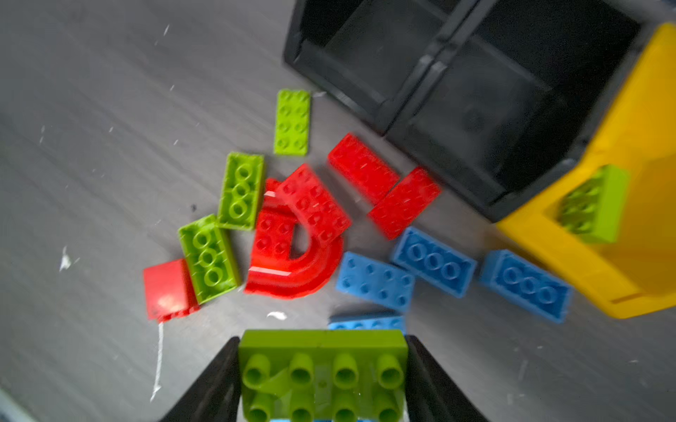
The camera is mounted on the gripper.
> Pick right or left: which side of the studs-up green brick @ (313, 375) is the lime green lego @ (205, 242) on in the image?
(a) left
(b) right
a
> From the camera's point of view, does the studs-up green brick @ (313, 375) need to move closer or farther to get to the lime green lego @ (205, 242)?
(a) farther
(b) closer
a
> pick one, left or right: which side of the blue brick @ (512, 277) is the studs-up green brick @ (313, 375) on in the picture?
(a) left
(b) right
a
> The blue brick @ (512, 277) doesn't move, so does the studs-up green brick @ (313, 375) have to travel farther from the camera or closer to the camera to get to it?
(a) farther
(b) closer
a
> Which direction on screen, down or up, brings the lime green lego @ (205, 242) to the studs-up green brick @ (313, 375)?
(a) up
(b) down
b
